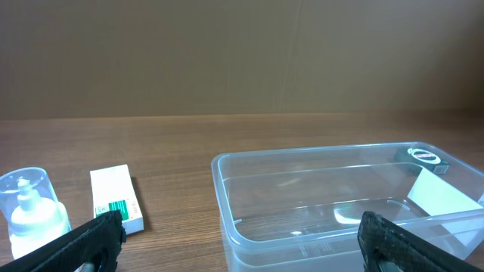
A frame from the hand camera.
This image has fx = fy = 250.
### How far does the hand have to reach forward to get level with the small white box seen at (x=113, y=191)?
Looks like 0.184 metres.

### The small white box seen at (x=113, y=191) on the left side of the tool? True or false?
True.

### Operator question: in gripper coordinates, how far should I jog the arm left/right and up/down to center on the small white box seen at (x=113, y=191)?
It's 0.169 metres to the left and 0.133 metres down in the gripper's frame.

